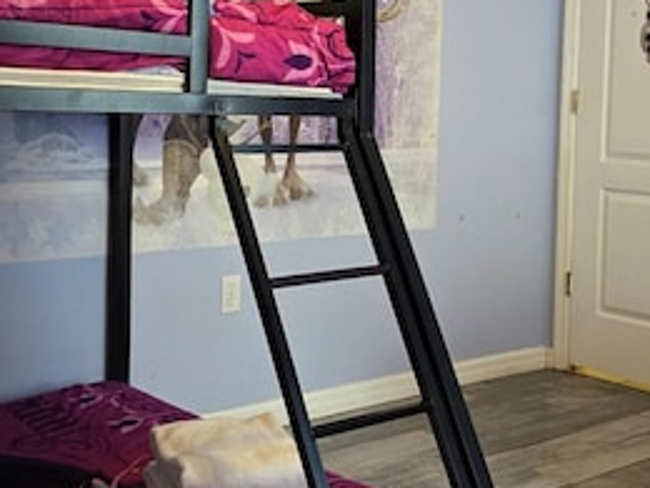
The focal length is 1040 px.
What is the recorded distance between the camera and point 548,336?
425cm

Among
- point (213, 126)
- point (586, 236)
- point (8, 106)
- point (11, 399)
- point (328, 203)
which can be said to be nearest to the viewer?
point (8, 106)

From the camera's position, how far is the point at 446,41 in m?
3.70

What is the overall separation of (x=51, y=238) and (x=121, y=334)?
33 centimetres

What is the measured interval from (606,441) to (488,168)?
3.60 ft

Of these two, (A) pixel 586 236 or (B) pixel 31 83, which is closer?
(B) pixel 31 83

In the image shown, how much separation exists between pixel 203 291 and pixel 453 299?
1107 mm

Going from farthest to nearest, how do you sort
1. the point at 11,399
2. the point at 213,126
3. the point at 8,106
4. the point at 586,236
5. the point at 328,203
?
the point at 586,236 > the point at 328,203 > the point at 11,399 > the point at 213,126 > the point at 8,106

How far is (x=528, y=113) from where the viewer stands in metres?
4.02

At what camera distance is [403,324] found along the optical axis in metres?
2.06

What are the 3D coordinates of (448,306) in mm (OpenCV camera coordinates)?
(457, 224, 3852)

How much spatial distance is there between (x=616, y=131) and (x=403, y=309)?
2.21 meters

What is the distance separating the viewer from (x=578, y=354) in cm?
417

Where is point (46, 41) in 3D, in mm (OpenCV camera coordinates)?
(-434, -317, 1616)

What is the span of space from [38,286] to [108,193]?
31 centimetres

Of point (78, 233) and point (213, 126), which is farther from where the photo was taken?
point (78, 233)

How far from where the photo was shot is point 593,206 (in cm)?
408

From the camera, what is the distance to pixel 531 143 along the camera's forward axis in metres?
4.05

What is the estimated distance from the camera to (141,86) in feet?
5.73

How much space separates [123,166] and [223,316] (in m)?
0.60

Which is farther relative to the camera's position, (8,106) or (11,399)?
(11,399)

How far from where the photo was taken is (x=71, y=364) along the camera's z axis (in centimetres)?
290

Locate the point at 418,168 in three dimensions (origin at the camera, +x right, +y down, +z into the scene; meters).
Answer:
(0.33, -0.27, 3.67)
